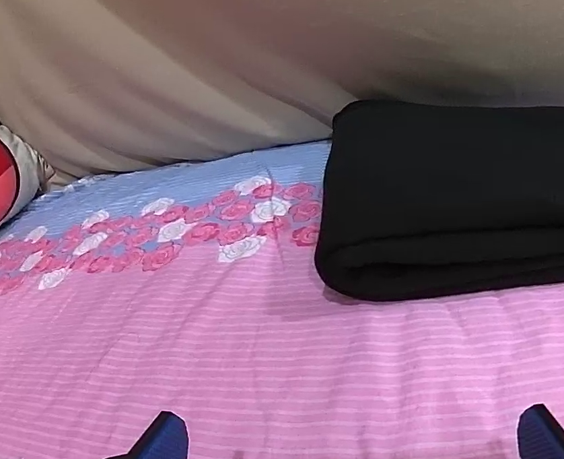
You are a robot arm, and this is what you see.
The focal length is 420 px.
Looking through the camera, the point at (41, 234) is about 46.8 cm away.
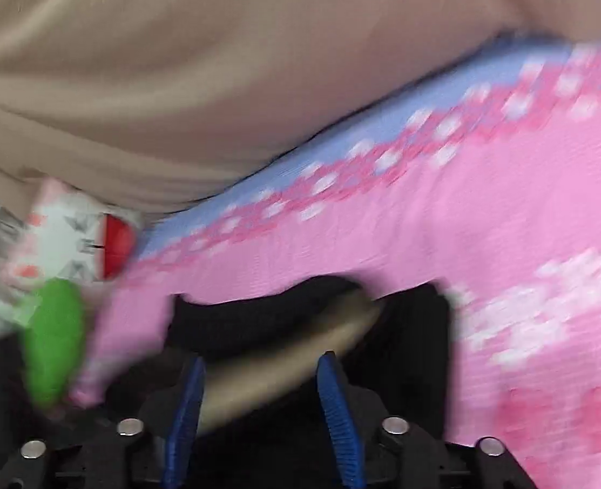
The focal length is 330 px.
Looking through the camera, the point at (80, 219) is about 76.5 cm away.
